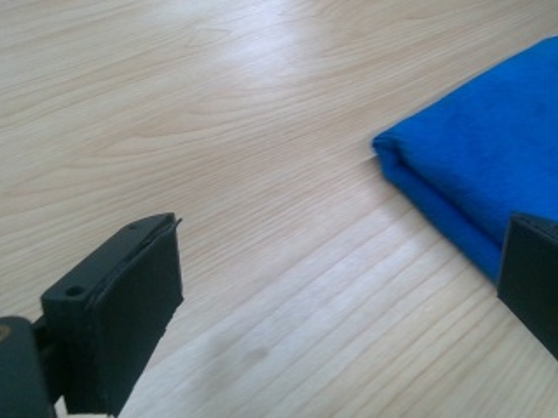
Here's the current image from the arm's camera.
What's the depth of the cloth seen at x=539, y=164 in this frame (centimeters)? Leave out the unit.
16.8
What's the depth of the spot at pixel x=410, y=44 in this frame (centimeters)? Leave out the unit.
24.5
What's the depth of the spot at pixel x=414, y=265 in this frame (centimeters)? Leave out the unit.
16.4
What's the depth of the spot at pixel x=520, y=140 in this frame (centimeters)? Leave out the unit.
17.4
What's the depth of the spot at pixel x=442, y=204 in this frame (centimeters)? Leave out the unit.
16.6
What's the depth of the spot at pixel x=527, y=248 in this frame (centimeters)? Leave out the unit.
8.4
